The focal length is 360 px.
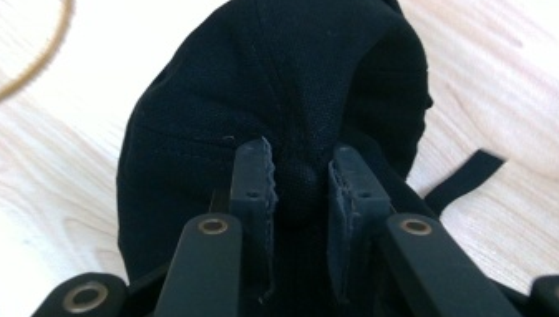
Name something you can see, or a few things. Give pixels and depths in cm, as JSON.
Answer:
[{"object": "black cap", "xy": [277, 105], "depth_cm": 11.1}, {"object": "black strap", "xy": [465, 180], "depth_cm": 23.4}]

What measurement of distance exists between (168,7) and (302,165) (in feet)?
0.65

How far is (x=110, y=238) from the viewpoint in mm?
219

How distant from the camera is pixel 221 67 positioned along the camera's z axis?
0.12 metres

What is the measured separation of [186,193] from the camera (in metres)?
0.12

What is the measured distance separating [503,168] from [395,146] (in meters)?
0.11

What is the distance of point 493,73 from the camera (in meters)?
0.25

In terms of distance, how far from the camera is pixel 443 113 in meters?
0.24

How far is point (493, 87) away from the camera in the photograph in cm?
24.5

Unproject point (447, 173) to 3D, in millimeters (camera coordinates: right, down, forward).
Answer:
(107, 9, 235)

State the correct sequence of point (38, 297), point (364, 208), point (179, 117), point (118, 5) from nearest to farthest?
point (364, 208), point (179, 117), point (38, 297), point (118, 5)

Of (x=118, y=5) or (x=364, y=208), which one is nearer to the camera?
(x=364, y=208)

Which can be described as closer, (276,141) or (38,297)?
(276,141)

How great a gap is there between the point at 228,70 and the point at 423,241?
83 millimetres

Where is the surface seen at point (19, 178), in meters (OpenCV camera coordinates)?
(-0.166, 0.013, 0.221)

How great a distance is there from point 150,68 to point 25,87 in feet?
0.27

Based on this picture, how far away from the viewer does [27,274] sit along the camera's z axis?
0.21 meters

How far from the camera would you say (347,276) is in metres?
0.08
